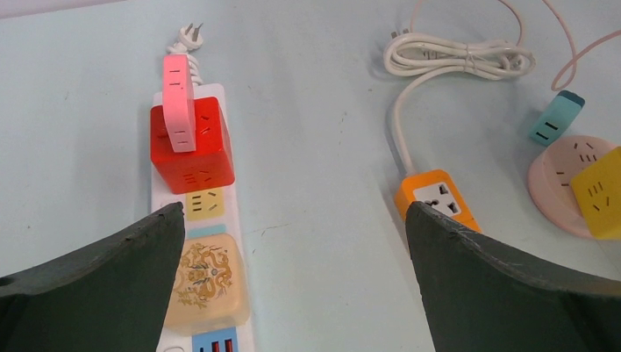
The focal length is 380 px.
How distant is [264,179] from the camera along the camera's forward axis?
0.39 metres

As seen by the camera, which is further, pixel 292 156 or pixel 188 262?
pixel 292 156

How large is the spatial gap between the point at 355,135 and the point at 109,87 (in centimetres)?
30.3

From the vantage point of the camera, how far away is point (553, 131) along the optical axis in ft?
1.30

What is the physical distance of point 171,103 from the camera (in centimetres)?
25.3

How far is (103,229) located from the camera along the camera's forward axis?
0.36 meters

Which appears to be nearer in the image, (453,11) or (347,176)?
(347,176)

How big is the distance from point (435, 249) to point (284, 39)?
43.0 cm

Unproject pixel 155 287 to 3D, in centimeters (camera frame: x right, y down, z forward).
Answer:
(-4.9, 3.5, 11.9)

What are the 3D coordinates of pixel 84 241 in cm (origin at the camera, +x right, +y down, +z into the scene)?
(-21.6, 6.3, 35.2)

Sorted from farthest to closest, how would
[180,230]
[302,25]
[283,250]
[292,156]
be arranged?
1. [302,25]
2. [292,156]
3. [283,250]
4. [180,230]

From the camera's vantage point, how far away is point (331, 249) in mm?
354

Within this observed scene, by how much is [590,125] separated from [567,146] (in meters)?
0.08

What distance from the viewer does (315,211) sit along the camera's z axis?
0.37 m

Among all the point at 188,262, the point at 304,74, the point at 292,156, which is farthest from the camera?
the point at 304,74

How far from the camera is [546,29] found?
1.659 ft

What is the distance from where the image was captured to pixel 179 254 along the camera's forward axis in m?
0.14

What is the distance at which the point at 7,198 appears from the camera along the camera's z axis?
37.3 centimetres

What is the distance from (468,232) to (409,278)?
24.7 centimetres

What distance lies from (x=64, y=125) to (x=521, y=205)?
1.640 feet

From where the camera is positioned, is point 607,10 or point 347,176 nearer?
point 347,176

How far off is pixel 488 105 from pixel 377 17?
19.1 centimetres

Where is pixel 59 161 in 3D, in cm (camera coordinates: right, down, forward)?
(-27.1, -1.5, 39.5)
